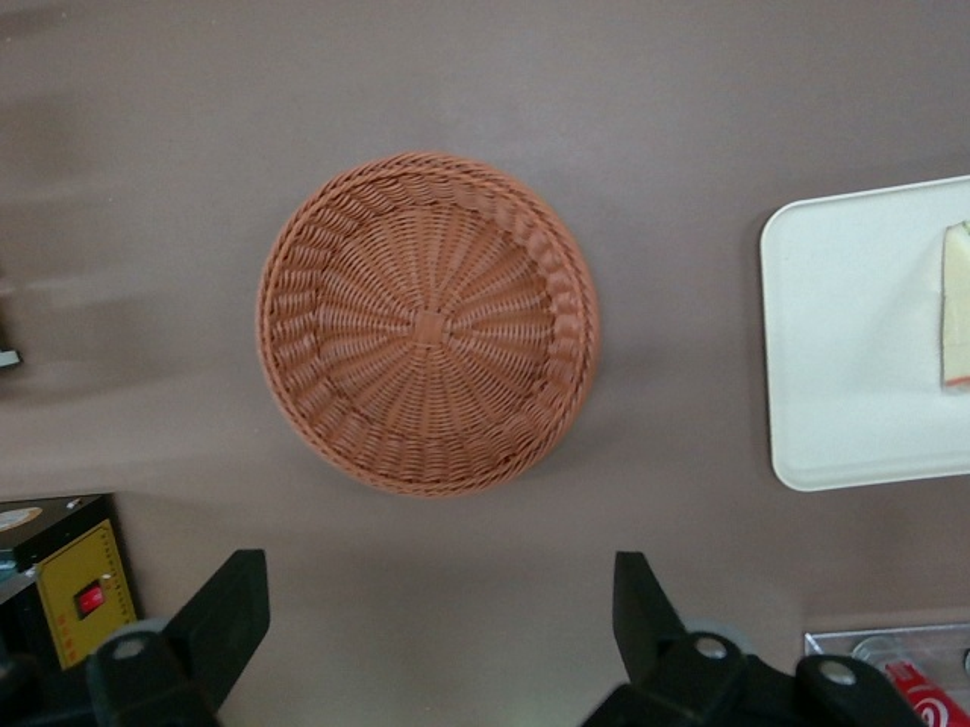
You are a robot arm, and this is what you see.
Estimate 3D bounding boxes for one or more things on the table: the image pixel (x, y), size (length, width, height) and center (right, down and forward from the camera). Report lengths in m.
- brown wicker basket: [428, 324]; [0.282, 0.282, 0.059]; [-0.049, -0.029, 0.523] m

